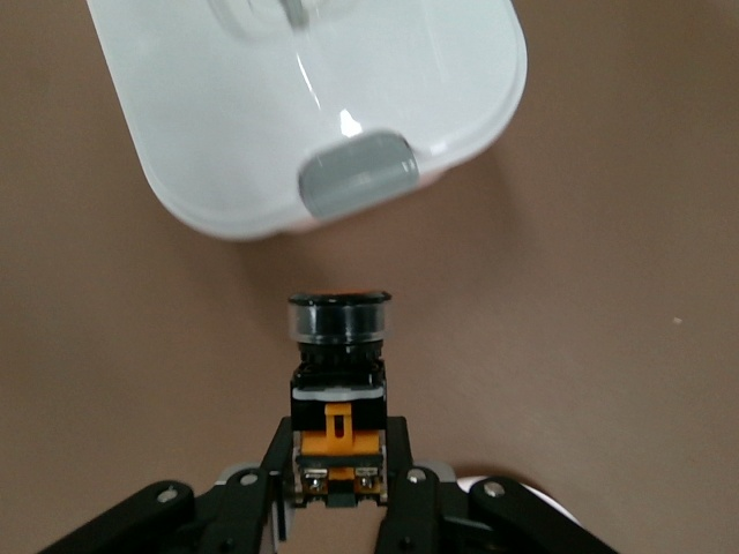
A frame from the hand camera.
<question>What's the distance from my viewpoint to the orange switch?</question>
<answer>I'd say 12.8 cm.</answer>
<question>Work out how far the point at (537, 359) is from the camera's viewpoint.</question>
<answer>Its depth is about 38.8 cm.</answer>
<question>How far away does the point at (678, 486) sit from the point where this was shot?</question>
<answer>Looks like 37.4 cm.</answer>
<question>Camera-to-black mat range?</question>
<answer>I can't spot any black mat.</answer>
